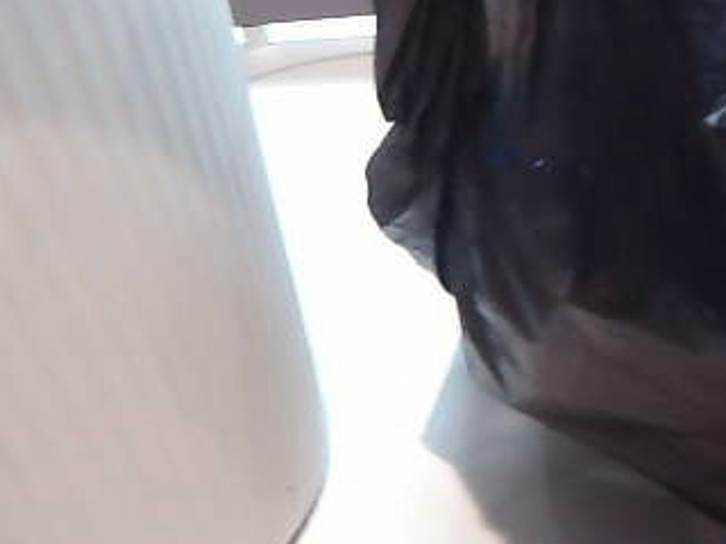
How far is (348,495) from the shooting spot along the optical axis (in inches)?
14.74

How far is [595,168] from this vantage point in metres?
0.209

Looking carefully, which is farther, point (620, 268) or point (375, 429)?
point (375, 429)

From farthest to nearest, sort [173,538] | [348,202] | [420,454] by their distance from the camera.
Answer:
[348,202], [420,454], [173,538]

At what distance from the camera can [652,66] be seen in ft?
0.605

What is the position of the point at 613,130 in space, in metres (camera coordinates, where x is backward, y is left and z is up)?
(-0.200, -0.049, 0.028)

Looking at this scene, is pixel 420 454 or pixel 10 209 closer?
pixel 10 209

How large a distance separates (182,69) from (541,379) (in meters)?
0.129

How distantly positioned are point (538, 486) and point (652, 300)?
16.2 centimetres

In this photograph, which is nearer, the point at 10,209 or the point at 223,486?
the point at 10,209

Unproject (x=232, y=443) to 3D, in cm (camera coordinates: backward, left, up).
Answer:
(-32.1, 4.0, -5.3)

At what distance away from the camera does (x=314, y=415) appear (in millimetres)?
378

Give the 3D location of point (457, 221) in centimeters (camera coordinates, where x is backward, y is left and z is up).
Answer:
(-27.6, -2.5, 1.4)

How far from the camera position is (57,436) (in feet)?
0.912

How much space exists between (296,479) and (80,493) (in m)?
0.087

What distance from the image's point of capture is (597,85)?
0.201 meters

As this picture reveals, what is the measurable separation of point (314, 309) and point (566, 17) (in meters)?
0.309

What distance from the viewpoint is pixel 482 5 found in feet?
0.738

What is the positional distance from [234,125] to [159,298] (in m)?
0.060

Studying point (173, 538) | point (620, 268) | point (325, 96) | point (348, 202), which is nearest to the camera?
point (620, 268)

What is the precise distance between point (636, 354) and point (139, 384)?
0.452 ft

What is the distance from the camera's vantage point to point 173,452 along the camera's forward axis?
0.303 metres

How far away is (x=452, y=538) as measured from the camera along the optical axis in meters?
0.342
